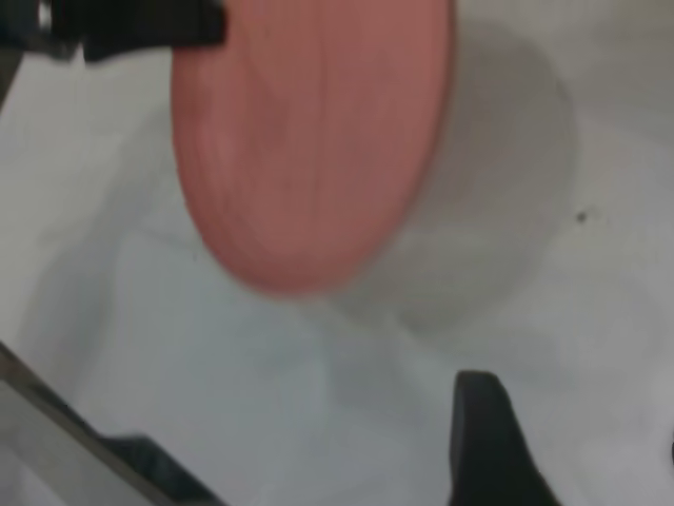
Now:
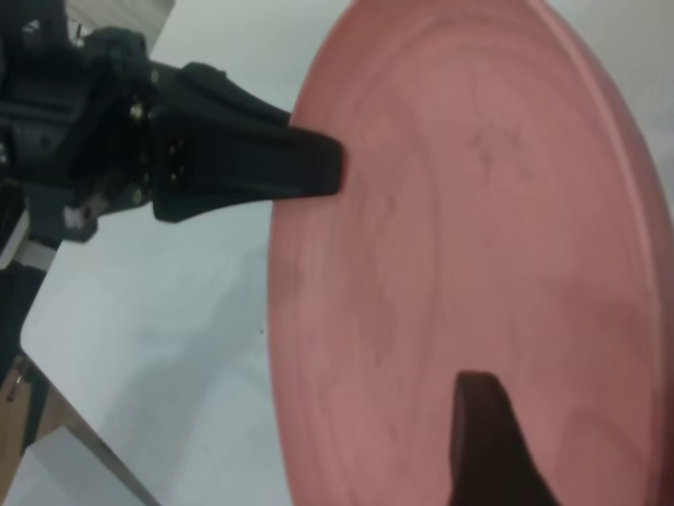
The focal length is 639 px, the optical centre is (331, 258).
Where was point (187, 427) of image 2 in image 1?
[122, 360]
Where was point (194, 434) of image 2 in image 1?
[129, 367]
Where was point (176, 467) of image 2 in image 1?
[111, 400]
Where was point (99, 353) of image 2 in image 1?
[24, 292]
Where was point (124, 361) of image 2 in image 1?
[52, 298]
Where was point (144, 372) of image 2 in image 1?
[74, 309]
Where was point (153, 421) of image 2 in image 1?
[85, 356]
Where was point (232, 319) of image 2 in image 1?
[164, 251]
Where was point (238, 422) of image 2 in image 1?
[174, 352]
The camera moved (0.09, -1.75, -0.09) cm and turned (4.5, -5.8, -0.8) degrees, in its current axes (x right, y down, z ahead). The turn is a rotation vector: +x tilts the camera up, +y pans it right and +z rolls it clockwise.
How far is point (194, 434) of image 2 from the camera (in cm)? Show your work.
Match in image 1: (129, 367)
Lens distortion: small
Corrected for the turn = (129, 367) rotated by (-4.5, 5.8, 0.8) degrees = (194, 413)
Parallax in y = 413 − 434 = -21 px
Pixels from centre = 413 − 258 = 155 px
Depth = (focal length × move down − pixels from centre × move ahead) / parallax = (639 × (-1.75) − 155 × (-0.09)) / (-21) = (-1118.25 − (-13.95)) / (-21) = -1104.3 / (-21) = 52.6 cm
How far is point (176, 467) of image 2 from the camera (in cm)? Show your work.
Match in image 1: (111, 400)
Lens distortion: small
Corrected for the turn = (111, 400) rotated by (-4.5, 5.8, 0.8) degrees = (175, 446)
Parallax in y = 446 − 467 = -21 px
Pixels from centre = 446 − 258 = 188 px
Depth = (focal length × move down − pixels from centre × move ahead) / parallax = (639 × (-1.75) − 188 × (-0.09)) / (-21) = (-1118.25 − (-16.92)) / (-21) = -1101.33 / (-21) = 52.4 cm
